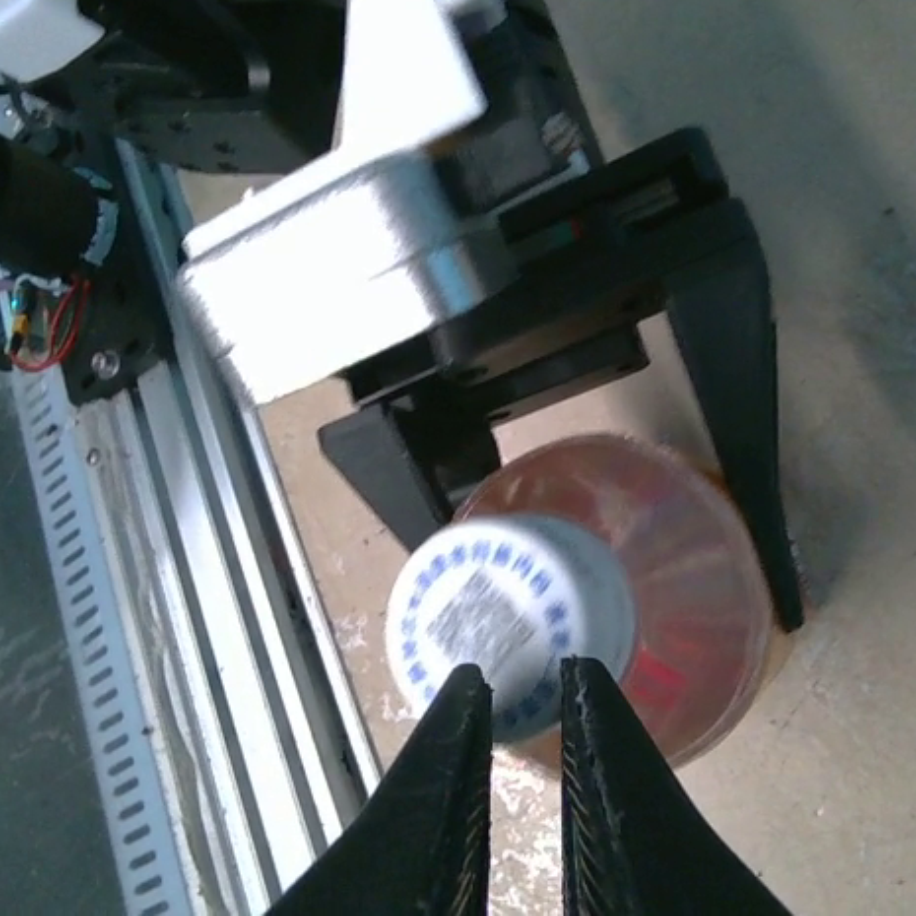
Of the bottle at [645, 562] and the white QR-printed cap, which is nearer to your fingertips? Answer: white QR-printed cap
